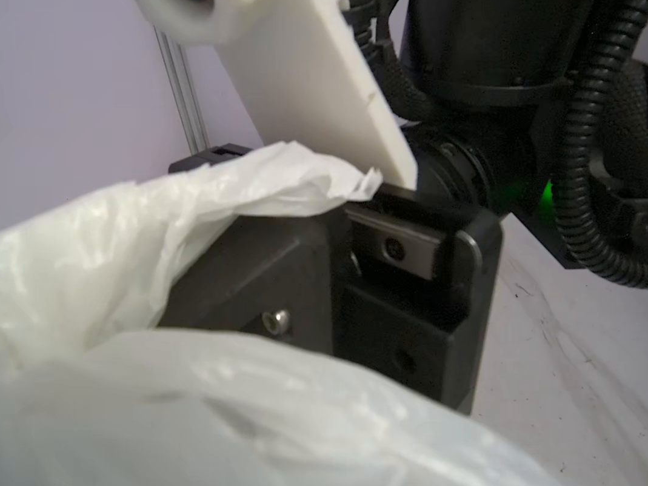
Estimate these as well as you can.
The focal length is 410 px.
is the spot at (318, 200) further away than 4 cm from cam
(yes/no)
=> Yes.
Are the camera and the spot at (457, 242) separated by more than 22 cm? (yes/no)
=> No.
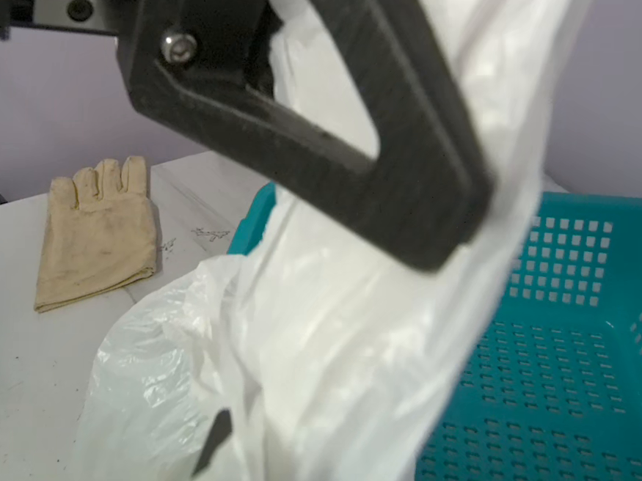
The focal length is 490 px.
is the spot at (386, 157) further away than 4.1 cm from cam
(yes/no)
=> Yes.
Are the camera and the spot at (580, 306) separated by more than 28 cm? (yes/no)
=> Yes.
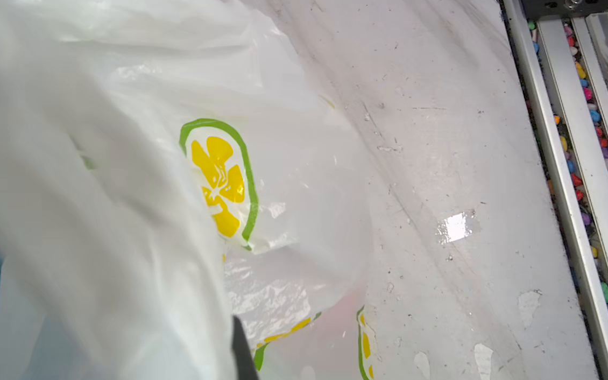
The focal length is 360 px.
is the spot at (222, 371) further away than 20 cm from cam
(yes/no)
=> No.
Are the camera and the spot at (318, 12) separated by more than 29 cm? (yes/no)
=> Yes.
